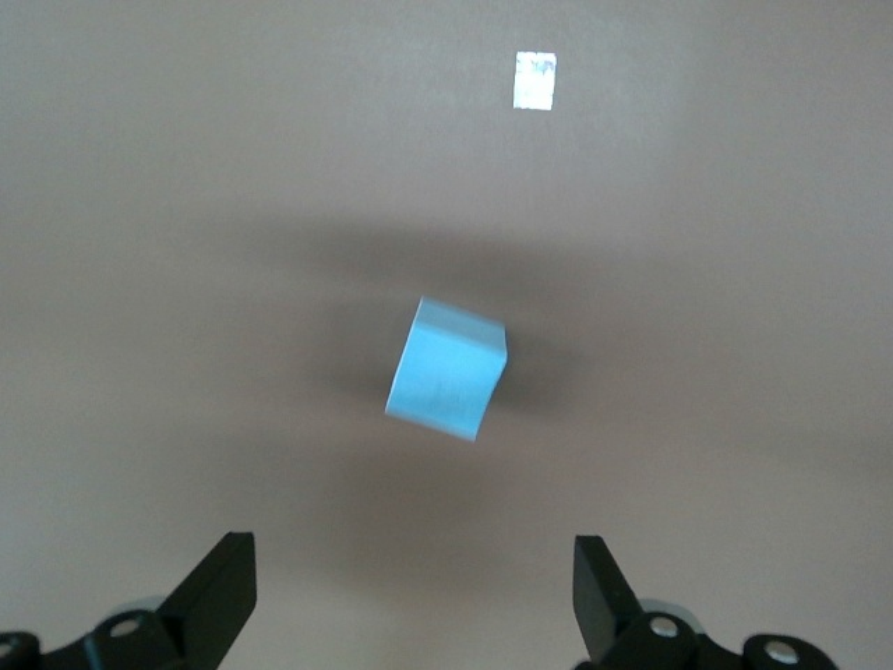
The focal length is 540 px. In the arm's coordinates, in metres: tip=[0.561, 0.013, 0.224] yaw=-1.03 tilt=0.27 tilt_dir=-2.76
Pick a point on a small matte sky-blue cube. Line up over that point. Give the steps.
Small matte sky-blue cube: pixel (454, 356)
Where the gripper would land: (445, 342)
Error right in the image ~ 0.006 m
Error up in the image ~ -0.009 m
Image right, in the arm's axes = (cos(yaw), sin(yaw)) = (cos(-1.03), sin(-1.03)) = (0.515, -0.857)
Image up, in the arm's axes = (-sin(yaw), cos(yaw)) = (0.857, 0.515)
Move = error right * image right + error up * image up = 0.006 * (0.515, -0.857) + (-0.009) * (0.857, 0.515) = (-0.005, -0.010) m
Target = tip + move = (0.561, 0.013) + (-0.005, -0.010) = (0.556, 0.003) m
Length of the move = sqrt((-0.005)**2 + (-0.010)**2) = 0.011 m
Lined up to begin with (within 0.02 m)? 0.011 < 0.02, so yes
